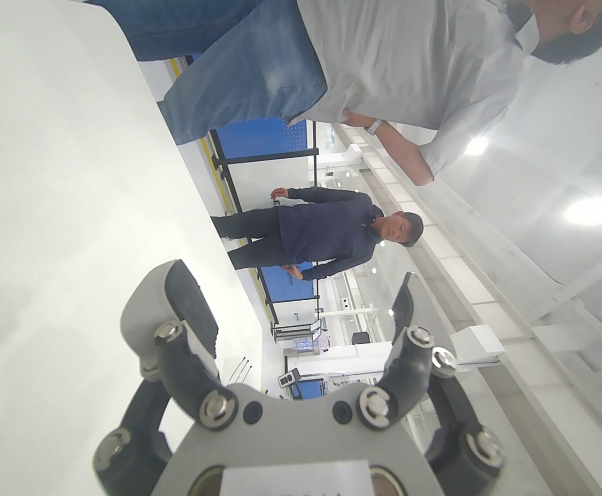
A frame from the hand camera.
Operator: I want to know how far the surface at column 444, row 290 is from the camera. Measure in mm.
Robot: 3612mm
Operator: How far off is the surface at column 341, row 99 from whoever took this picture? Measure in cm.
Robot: 63.6cm
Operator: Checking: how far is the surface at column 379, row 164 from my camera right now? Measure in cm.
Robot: 458.6cm
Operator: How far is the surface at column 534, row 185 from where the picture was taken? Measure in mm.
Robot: 2296mm
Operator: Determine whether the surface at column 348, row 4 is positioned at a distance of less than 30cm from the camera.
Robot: nope
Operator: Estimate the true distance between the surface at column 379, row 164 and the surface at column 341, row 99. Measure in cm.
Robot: 455.7cm
